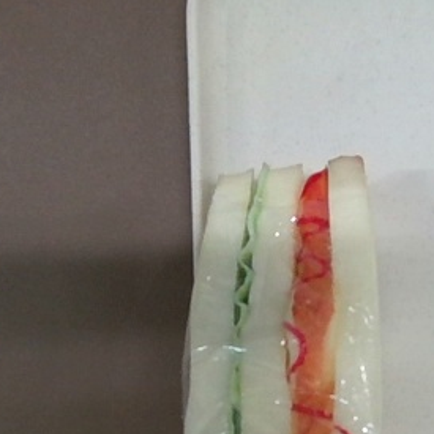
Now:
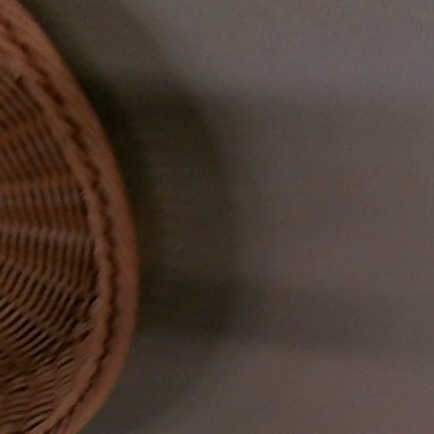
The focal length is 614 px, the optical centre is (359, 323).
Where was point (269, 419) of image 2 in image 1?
out of view
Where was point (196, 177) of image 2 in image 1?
out of view
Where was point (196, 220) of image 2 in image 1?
out of view
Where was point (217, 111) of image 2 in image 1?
out of view
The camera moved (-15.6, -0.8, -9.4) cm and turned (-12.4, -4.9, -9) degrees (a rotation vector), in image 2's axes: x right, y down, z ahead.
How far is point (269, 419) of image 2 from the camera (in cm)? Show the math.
In image 1: out of view, so can't triangulate
Estimated depth ≈ 38.2 cm
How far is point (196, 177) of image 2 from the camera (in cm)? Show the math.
In image 1: out of view, so can't triangulate
Estimated depth ≈ 32.4 cm
